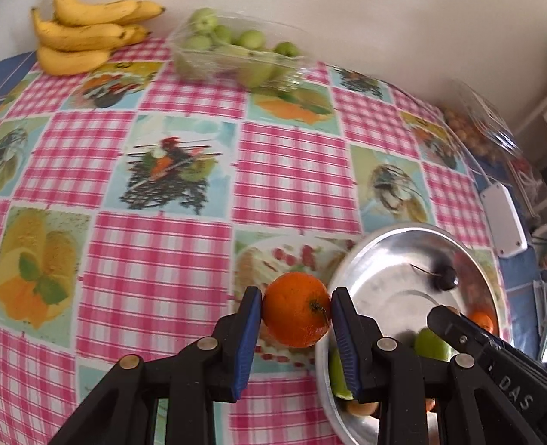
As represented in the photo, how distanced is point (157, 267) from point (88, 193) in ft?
0.335

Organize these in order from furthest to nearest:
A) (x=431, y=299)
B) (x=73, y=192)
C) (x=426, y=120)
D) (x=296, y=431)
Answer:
1. (x=426, y=120)
2. (x=431, y=299)
3. (x=73, y=192)
4. (x=296, y=431)

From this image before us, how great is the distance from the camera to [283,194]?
0.816ft

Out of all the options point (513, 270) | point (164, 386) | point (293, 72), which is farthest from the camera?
point (513, 270)

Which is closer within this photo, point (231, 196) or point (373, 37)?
point (231, 196)

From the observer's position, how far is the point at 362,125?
0.321 meters

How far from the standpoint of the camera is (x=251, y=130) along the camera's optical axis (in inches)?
10.81

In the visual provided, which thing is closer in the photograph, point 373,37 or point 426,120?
point 373,37

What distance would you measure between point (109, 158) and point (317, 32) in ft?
1.174

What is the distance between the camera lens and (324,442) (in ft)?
0.504

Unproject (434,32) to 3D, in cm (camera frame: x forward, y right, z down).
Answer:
(30.8, 27.3, -33.7)

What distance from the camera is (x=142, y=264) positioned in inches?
7.49

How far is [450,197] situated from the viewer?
313 mm

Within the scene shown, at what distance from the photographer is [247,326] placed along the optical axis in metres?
0.093

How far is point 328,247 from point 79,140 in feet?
0.936

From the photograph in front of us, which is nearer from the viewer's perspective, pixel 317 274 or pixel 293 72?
pixel 317 274

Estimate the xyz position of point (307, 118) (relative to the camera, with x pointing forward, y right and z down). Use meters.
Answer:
(0.299, 0.040, -0.125)

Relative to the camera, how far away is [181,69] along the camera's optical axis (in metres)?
0.269

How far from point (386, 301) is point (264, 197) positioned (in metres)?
0.150

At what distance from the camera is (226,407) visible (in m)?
0.156

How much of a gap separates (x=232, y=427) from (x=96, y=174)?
0.809 ft

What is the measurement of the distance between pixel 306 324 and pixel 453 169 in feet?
1.228

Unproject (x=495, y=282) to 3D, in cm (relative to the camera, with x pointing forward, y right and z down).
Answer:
(26.8, 31.1, 8.6)
